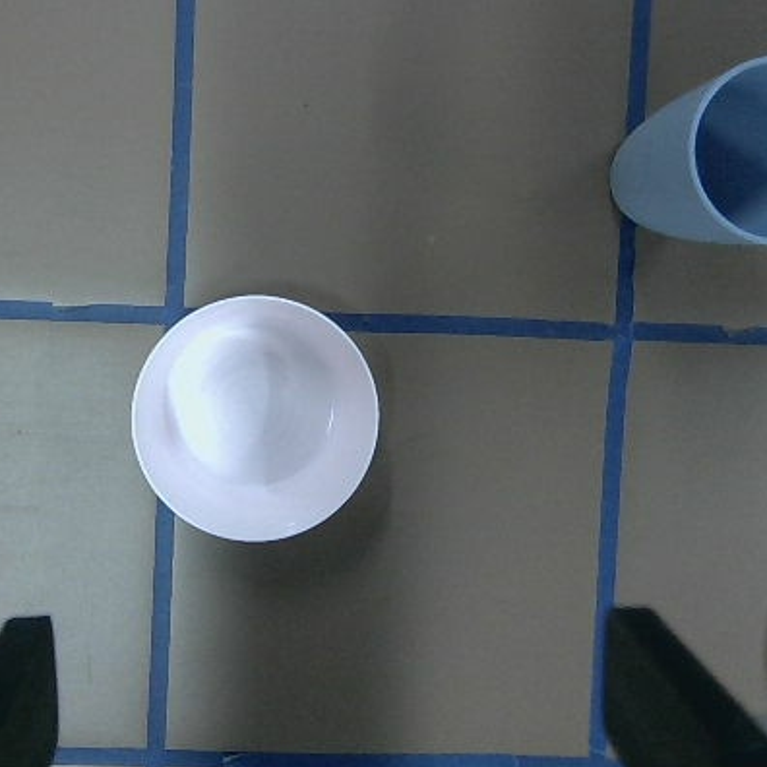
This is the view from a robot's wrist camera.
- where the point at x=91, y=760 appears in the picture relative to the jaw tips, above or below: below
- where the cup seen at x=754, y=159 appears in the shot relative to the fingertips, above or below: above
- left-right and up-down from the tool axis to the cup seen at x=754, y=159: 23.1 centimeters right; 9.9 centimeters up
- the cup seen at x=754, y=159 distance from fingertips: 38.8 centimeters
